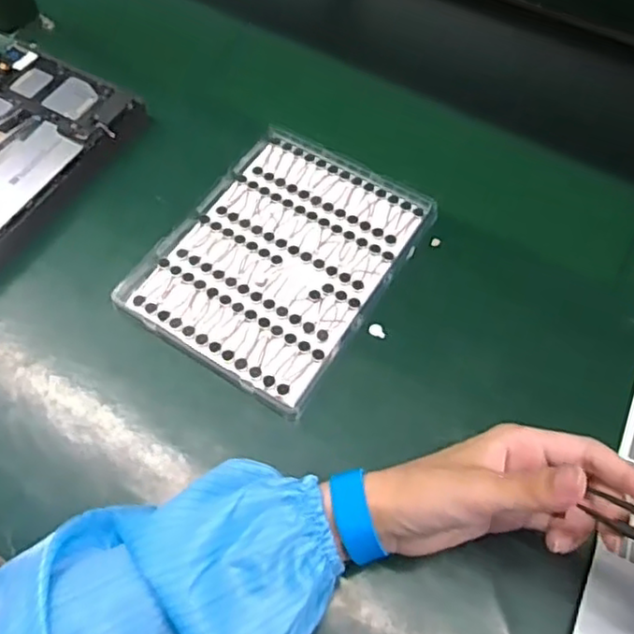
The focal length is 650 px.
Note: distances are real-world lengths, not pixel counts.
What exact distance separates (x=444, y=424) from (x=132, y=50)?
483 millimetres

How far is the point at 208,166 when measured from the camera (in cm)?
56.7

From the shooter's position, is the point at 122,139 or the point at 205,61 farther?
the point at 205,61

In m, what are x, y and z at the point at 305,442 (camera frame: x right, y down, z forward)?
(-0.008, 0.084, 0.447)

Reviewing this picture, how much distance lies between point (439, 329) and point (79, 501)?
0.273 metres

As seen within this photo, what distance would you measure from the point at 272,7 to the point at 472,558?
1043mm

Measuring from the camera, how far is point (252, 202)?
20.97 inches

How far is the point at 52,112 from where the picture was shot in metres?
0.550

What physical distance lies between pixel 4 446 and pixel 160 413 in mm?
105

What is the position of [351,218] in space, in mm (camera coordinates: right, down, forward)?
(28, -81, 526)

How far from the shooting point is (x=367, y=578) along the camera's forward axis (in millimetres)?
409

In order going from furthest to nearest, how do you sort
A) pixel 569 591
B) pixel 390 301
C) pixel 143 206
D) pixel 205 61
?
pixel 205 61 > pixel 143 206 > pixel 390 301 > pixel 569 591

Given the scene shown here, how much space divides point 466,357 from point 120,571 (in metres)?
0.265

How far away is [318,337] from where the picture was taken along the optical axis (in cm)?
47.8

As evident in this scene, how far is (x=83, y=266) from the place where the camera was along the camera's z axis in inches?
20.22

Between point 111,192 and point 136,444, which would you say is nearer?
point 136,444

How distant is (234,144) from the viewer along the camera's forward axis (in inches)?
22.98

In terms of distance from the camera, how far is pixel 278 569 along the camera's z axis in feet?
1.146

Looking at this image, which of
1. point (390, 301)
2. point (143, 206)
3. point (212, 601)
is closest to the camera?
point (212, 601)

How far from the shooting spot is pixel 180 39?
0.673 metres

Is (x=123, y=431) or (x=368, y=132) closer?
(x=123, y=431)

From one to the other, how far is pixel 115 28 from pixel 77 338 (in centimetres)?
36.9

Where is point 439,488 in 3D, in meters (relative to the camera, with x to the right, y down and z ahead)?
(0.064, 0.088, 0.343)
